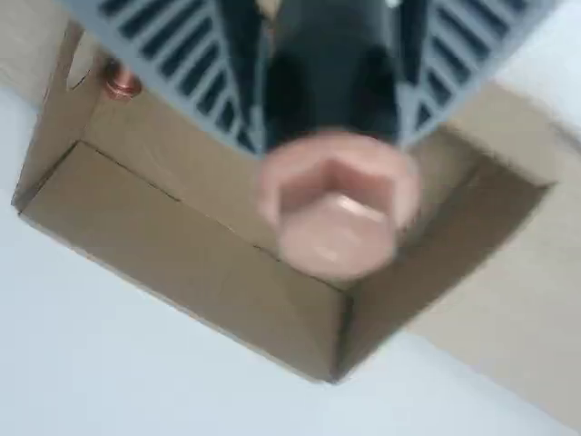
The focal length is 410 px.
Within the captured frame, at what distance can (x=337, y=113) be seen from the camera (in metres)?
0.10

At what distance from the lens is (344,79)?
0.327ft

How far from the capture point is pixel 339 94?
97 mm

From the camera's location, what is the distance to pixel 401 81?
0.347ft

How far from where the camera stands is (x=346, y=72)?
0.10 metres

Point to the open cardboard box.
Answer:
[182,263]

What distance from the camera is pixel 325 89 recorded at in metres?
0.10

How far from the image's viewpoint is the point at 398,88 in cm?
10.6
